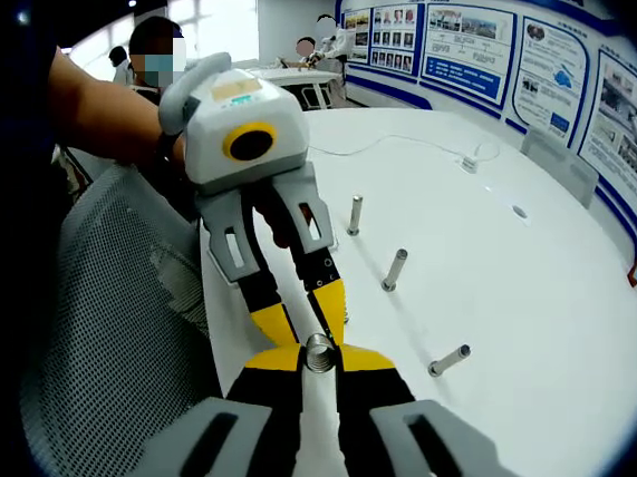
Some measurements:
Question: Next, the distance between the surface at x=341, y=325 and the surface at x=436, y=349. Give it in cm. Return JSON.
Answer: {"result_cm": 13.5}

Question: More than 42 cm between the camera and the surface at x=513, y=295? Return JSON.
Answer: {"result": false}

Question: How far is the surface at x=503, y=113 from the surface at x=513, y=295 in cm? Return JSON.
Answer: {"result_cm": 221.2}

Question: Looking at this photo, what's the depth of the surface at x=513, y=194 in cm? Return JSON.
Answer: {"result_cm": 42.0}

